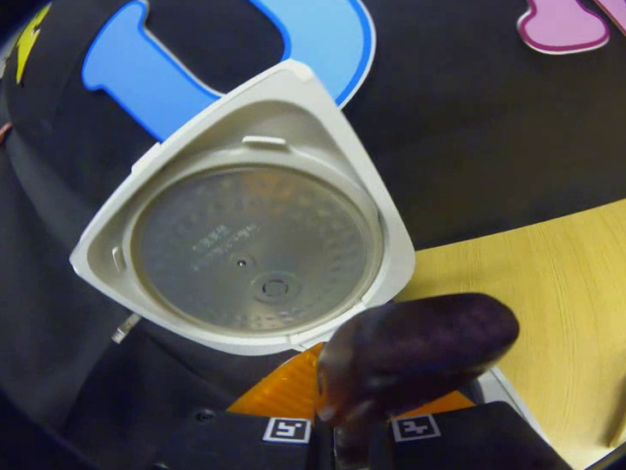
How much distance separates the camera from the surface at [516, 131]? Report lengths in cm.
21.1 cm
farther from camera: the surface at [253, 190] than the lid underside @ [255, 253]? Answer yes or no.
no
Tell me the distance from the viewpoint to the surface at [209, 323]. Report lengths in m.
0.220 m
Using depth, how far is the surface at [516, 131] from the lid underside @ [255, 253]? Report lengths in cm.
28.7 cm
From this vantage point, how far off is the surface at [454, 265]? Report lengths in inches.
17.3 in
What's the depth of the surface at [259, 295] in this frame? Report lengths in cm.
20.9 cm
